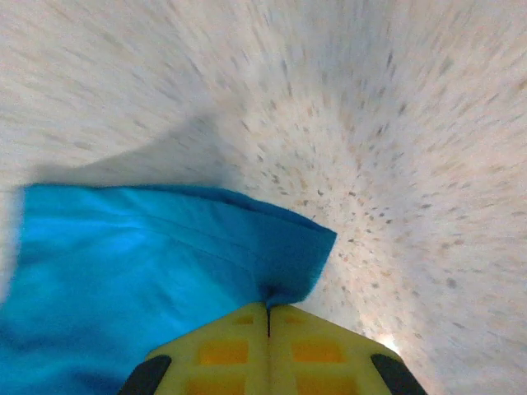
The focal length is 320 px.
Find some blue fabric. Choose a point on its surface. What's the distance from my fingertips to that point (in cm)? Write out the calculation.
Where the fingertips would meet: at (269, 320), depth ~ 9.3 cm
Blue fabric: at (127, 267), depth ~ 16.4 cm
Ahead = object depth - fingertip depth = 16.4 - 9.3 = 7.1 cm
Right of the fingertips ~ -7.2 cm
Down from the fingertips ~ 0.0 cm
Distance = sqrt(ahead**2 + right**2 + down**2) = sqrt(7.1**2 + (-7.2)**2 + 0.0**2) = 10.1 cm
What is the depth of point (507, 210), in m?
0.155
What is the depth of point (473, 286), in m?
0.159
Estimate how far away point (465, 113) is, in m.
0.151
